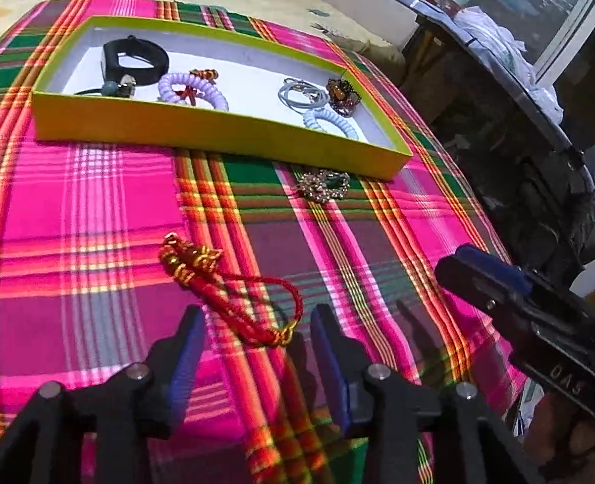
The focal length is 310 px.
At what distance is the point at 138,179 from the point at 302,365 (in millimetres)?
126

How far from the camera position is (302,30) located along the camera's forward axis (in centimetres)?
70.7

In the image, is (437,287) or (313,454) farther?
(437,287)

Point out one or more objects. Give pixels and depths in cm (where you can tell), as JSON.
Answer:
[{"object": "pale blue coil tie", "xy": [332, 118]}, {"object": "purple coil tie", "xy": [190, 89]}, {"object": "black band", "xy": [134, 60]}, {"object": "tray", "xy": [211, 131], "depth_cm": 16.3}, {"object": "dark table", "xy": [525, 98]}]

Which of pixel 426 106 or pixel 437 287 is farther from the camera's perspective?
pixel 426 106

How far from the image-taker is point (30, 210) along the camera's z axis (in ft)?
0.341

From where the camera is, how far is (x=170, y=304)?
0.120 m

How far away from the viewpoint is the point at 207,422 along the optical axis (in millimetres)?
100

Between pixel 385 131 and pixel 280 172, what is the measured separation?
0.128 metres

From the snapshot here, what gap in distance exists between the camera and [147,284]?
120 mm

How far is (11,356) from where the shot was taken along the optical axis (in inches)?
2.82

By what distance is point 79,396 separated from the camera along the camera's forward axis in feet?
0.193

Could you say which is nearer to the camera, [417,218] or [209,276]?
[209,276]

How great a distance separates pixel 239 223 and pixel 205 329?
2.65 inches

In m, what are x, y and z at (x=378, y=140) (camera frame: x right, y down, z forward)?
(0.079, -0.095, 0.273)

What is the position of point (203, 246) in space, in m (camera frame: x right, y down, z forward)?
(-0.045, 0.002, 0.142)

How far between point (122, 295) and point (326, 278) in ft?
0.348

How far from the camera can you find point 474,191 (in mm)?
683
